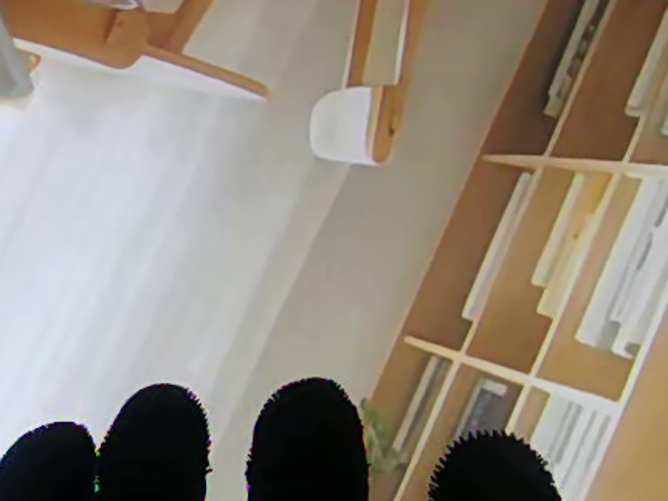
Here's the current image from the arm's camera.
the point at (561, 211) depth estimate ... 50 centimetres
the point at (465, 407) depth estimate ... 48 centimetres
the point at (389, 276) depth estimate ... 50 centimetres
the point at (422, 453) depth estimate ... 47 centimetres
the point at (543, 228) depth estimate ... 50 centimetres
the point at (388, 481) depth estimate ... 47 centimetres
